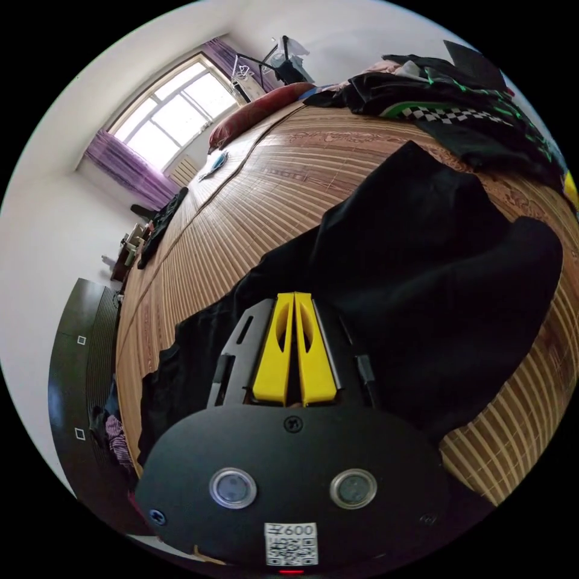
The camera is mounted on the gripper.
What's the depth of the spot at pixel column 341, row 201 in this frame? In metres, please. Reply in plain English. Along the camera's viewing axis, the spot at pixel column 341, row 201 is 0.193 m out.
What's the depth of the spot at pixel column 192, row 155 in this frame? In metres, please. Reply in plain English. Along the camera's viewing axis, the spot at pixel column 192, row 155 is 2.630 m out.
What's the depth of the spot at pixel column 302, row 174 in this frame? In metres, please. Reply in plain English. Along the camera's viewing axis, the spot at pixel column 302, row 174 is 0.251 m out.
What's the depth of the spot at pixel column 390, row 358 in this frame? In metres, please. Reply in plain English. Along the camera's viewing axis, the spot at pixel column 390, row 358 is 0.115 m out.
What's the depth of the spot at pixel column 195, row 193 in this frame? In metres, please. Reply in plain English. Along the camera's viewing axis, the spot at pixel column 195, row 193 is 0.645 m out.
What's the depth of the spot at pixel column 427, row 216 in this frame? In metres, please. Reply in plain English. Along the camera's viewing axis, the spot at pixel column 427, row 216 is 0.120 m out.
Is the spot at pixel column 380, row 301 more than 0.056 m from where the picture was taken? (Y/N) Y
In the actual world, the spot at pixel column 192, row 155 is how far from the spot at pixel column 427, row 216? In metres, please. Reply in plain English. In the real scene, the spot at pixel column 192, row 155 and the spot at pixel column 427, row 216 are separated by 4.586 m, point to point.
